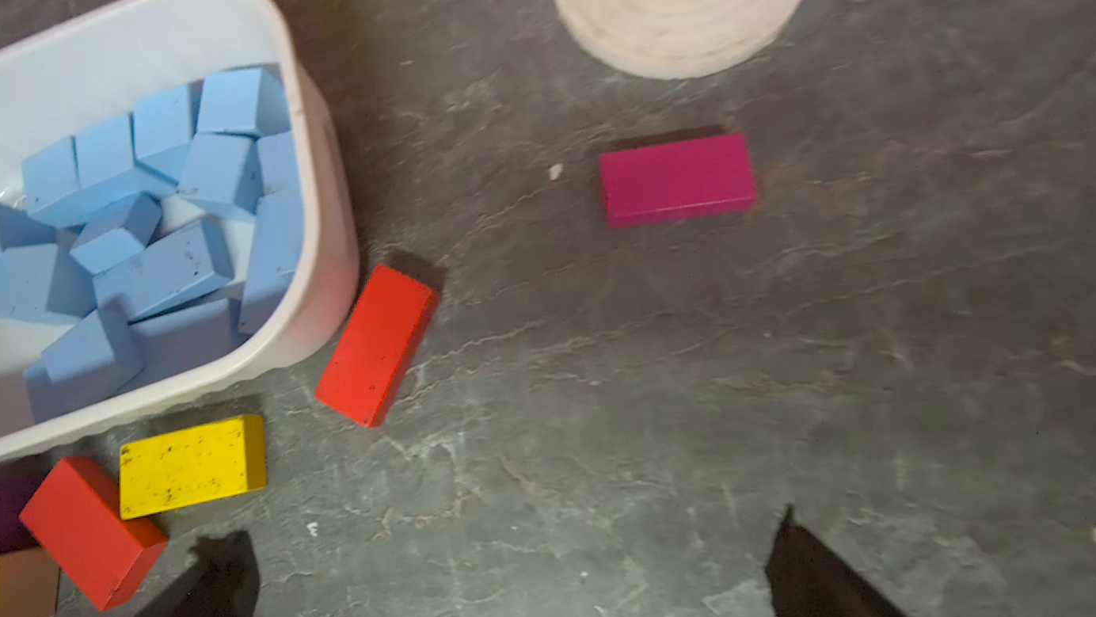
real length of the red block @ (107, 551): 6.2 cm
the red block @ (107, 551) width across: 3.3 cm
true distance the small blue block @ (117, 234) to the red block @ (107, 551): 12.9 cm
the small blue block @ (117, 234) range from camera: 24.7 cm
